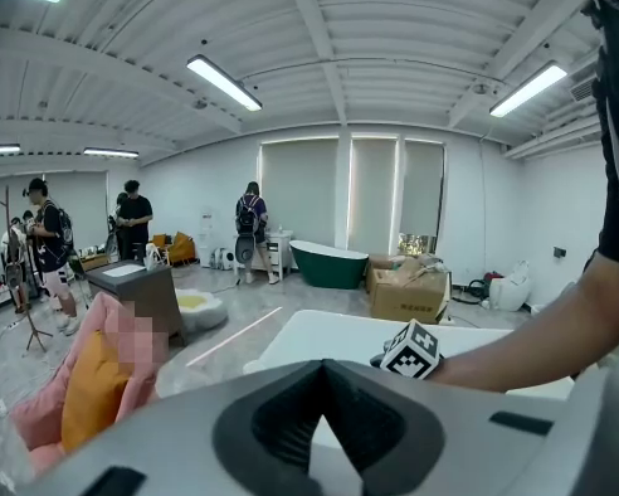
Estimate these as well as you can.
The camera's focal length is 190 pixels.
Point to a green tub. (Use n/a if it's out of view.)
<331, 264>
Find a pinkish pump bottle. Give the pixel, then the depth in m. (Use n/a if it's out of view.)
n/a
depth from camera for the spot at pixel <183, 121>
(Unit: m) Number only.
2.62
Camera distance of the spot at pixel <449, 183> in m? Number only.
2.43
